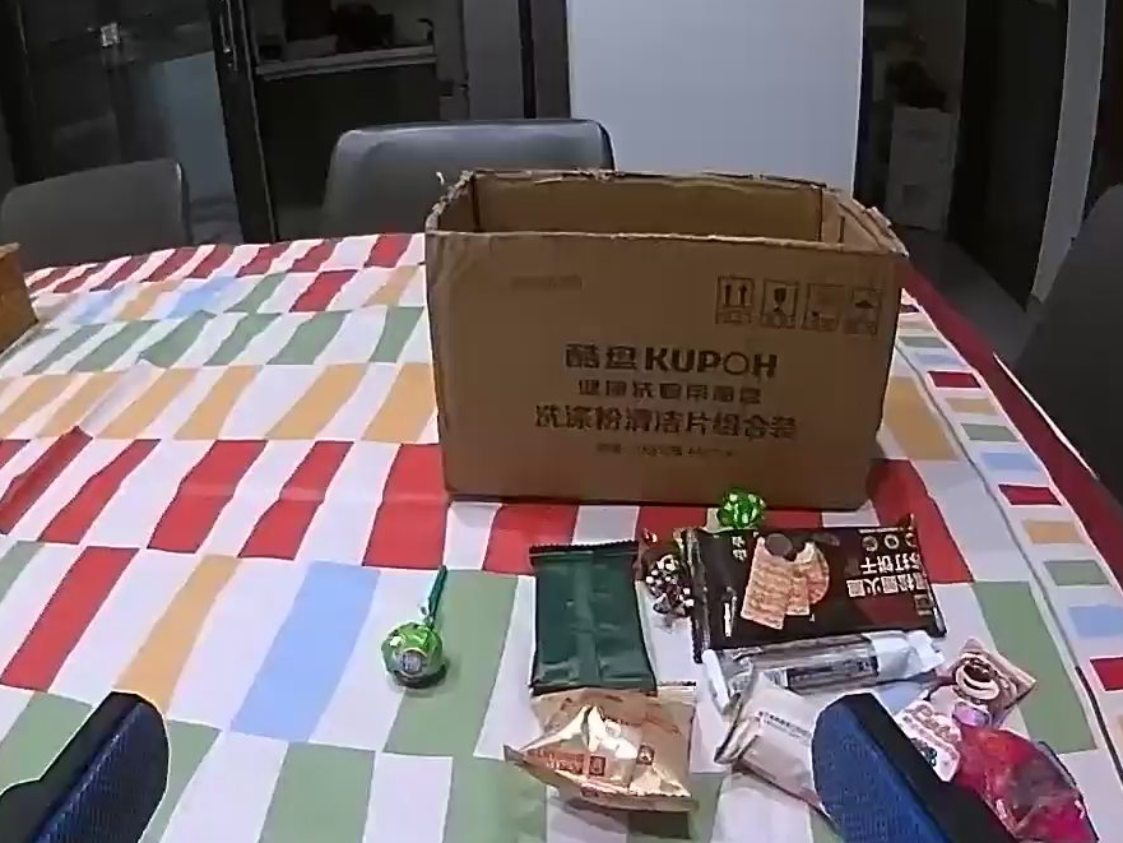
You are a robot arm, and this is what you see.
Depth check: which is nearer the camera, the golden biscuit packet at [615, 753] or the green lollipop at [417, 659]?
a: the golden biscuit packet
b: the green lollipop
a
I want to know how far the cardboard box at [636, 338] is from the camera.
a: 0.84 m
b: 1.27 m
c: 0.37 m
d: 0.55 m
c
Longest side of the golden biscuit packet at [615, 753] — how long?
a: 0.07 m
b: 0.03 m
a
